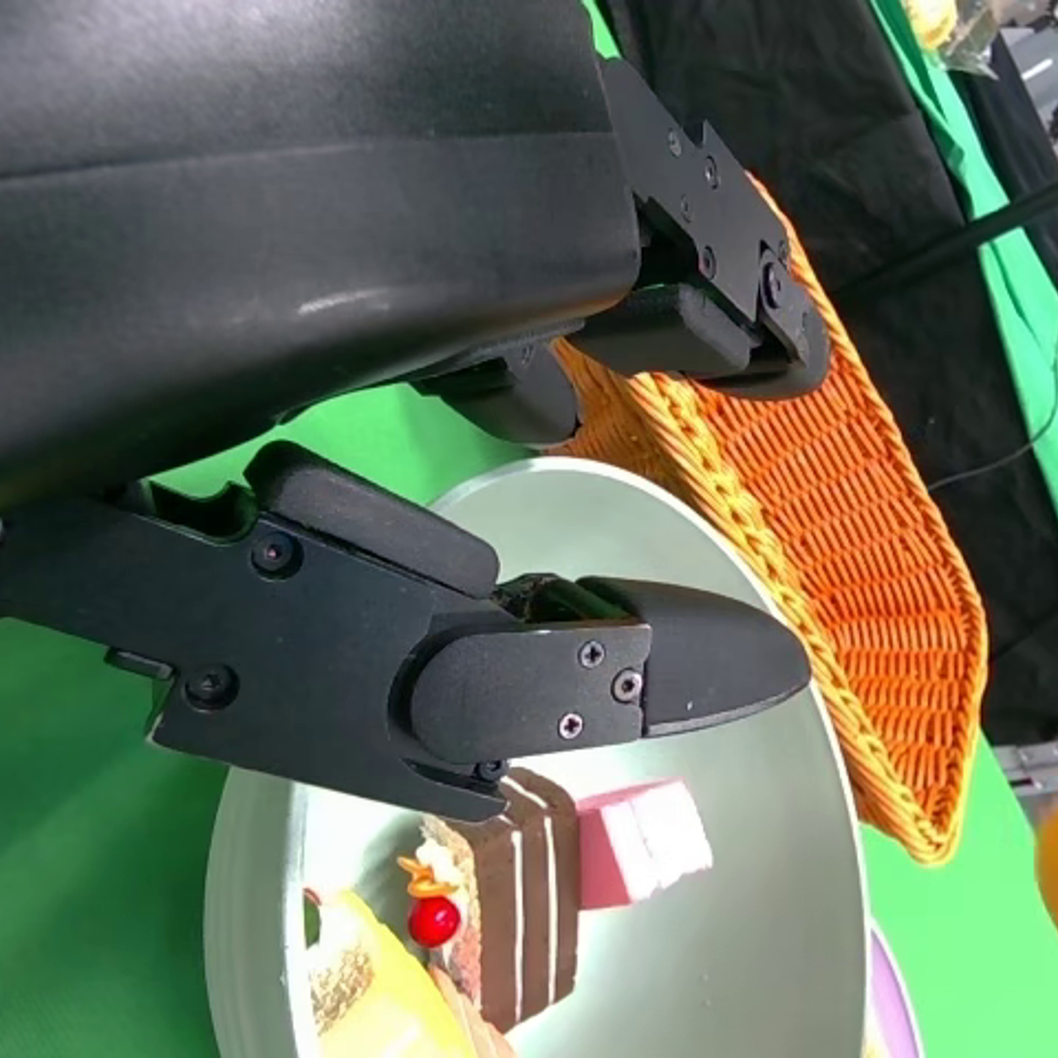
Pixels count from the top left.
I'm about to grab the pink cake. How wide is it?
about 37 mm
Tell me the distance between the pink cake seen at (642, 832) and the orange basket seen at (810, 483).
about 269 mm
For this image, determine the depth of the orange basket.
about 475 mm
